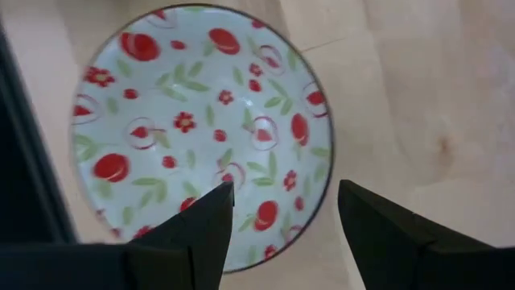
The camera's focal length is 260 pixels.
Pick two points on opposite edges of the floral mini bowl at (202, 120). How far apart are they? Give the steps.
Physical span ≈ 11.8 cm
Edge pixels: (76, 95), (332, 172)
Span in the image = sqrt((332 - 76)^2 + (172 - 95)^2) = 267 px
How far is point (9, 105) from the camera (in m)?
0.176
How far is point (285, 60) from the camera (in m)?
0.110
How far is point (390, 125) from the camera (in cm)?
14.7
